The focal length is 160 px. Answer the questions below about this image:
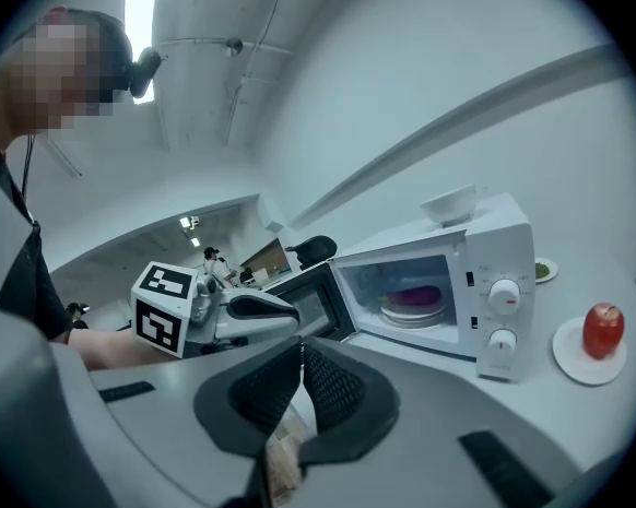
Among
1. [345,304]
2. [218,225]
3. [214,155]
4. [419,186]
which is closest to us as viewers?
[345,304]

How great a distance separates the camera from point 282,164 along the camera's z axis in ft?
6.702

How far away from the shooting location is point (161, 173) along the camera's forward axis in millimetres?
1631

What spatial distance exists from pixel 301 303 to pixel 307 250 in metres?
0.511

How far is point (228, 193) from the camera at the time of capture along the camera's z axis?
219.8 cm

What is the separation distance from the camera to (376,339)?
0.426m

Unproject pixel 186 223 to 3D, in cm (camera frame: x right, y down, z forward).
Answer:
(-304.0, -74.3, 314.5)

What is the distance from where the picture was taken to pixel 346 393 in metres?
0.060

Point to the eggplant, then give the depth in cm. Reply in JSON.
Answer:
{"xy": [420, 296], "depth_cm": 38.2}

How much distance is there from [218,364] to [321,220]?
205.5 cm

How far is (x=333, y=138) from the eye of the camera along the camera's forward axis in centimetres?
134.4

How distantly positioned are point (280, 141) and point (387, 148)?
1.475 m

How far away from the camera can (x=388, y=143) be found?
1038mm

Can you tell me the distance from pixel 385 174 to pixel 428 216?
1.214 meters

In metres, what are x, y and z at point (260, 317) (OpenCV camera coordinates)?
(-0.068, 0.076, 0.182)

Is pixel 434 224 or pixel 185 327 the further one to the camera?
pixel 434 224

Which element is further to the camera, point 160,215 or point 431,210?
point 160,215

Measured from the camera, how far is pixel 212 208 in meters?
2.143
